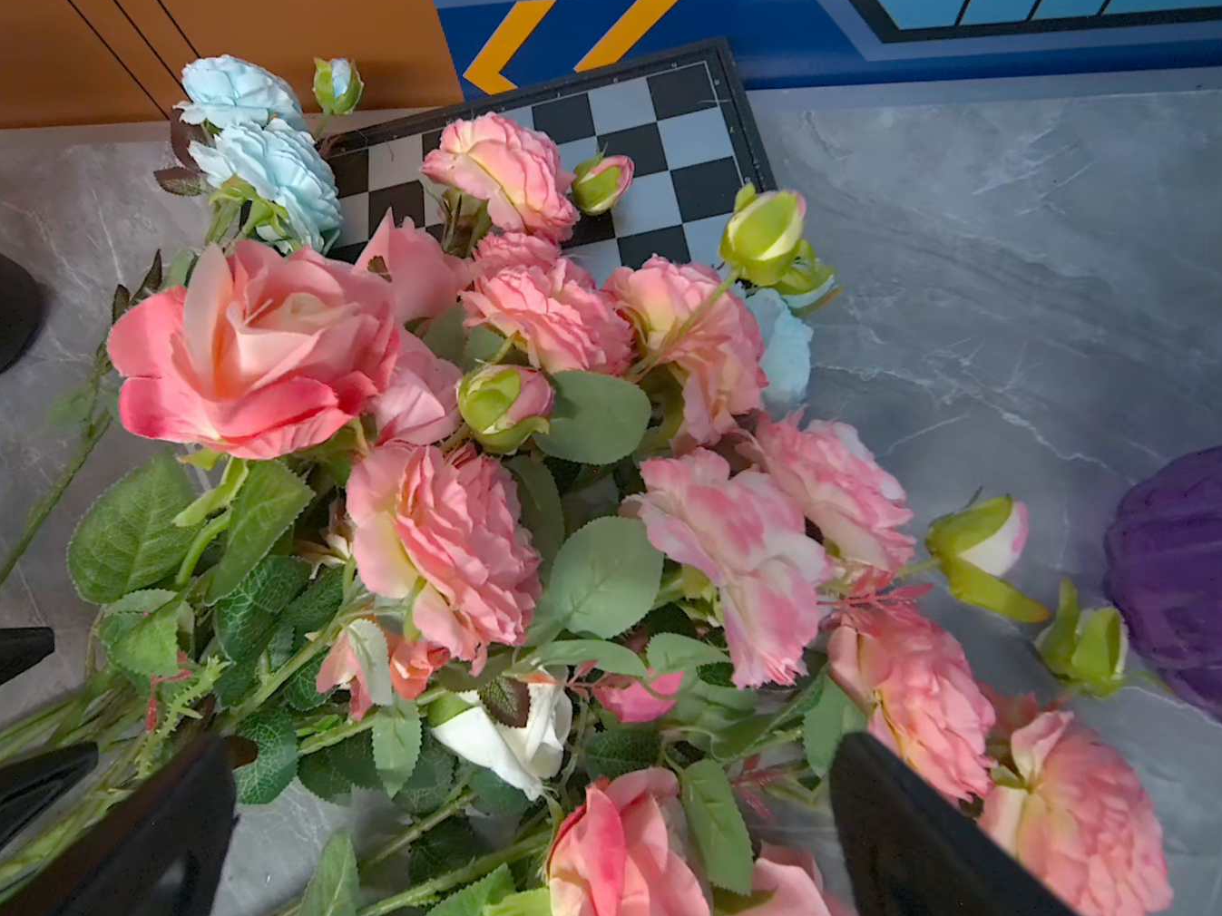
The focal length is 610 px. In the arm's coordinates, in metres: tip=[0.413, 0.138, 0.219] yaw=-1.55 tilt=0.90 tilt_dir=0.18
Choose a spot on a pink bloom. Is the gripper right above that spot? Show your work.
Pink bloom: pixel (722, 524)
Going straight down, the gripper lands at: (614, 735)
Offset right in the picture ~ 0.041 m
Offset up in the picture ~ 0.056 m
Picture right, in the arm's axes = (cos(yaw), sin(yaw)) = (cos(-1.55), sin(-1.55)) = (0.021, -1.000)
Picture up, in the arm's axes = (-sin(yaw), cos(yaw)) = (1.000, 0.021)
Move = offset right * picture right + offset up * picture up = 0.041 * (0.021, -1.000) + 0.056 * (1.000, 0.021) = (0.057, -0.040) m
Goal = tip + move = (0.413, 0.138) + (0.057, -0.040) = (0.470, 0.098) m
Distance to move = sqrt(0.057**2 + (-0.040)**2) = 0.070 m
Lined up (within 0.02 m)? 0.070 >= 0.02, so no
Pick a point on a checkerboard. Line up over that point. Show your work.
Checkerboard: pixel (661, 108)
Going straight down, the gripper lands at: (614, 735)
Offset right in the picture ~ 0.042 m
Offset up in the picture ~ 0.310 m
Picture right, in the arm's axes = (cos(yaw), sin(yaw)) = (cos(-1.55), sin(-1.55)) = (0.021, -1.000)
Picture up, in the arm's axes = (-sin(yaw), cos(yaw)) = (1.000, 0.021)
Move = offset right * picture right + offset up * picture up = 0.042 * (0.021, -1.000) + 0.310 * (1.000, 0.021) = (0.311, -0.035) m
Goal = tip + move = (0.413, 0.138) + (0.311, -0.035) = (0.724, 0.103) m
Distance to move = sqrt(0.311**2 + (-0.035)**2) = 0.313 m
Lined up already (within 0.02 m)? 0.313 >= 0.02, so no
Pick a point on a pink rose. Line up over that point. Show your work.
Pink rose: pixel (256, 354)
Going straight down, the gripper lands at: (614, 735)
Offset right in the picture ~ -0.069 m
Offset up in the picture ~ 0.078 m
Picture right, in the arm's axes = (cos(yaw), sin(yaw)) = (cos(-1.55), sin(-1.55)) = (0.021, -1.000)
Picture up, in the arm's axes = (-sin(yaw), cos(yaw)) = (1.000, 0.021)
Move = offset right * picture right + offset up * picture up = -0.069 * (0.021, -1.000) + 0.078 * (1.000, 0.021) = (0.077, 0.071) m
Goal = tip + move = (0.413, 0.138) + (0.077, 0.071) = (0.490, 0.209) m
Distance to move = sqrt(0.077**2 + 0.071**2) = 0.105 m
Lined up already (within 0.02 m)? 0.105 >= 0.02, so no
